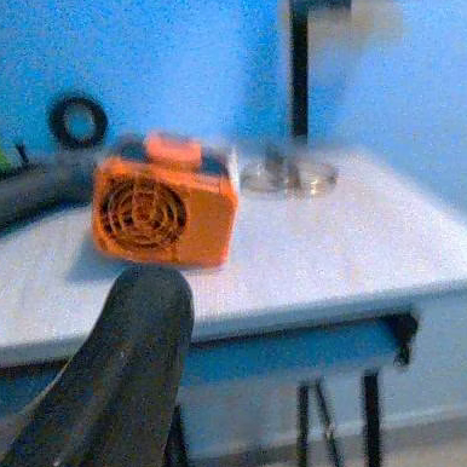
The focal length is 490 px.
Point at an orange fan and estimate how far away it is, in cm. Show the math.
Position in the image: (166, 203)
Edge pixels: (93, 194), (236, 203)
Size in the image = sqrt((236 - 93)^2 + (203 - 194)^2) = 143 px
Physical size ≈ 8.4 cm
Distance = focal length * physical size / size in the image = 490 * 8.4 / 143 = 28.8 cm
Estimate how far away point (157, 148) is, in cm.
30.5
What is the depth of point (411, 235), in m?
0.349
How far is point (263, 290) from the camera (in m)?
0.288
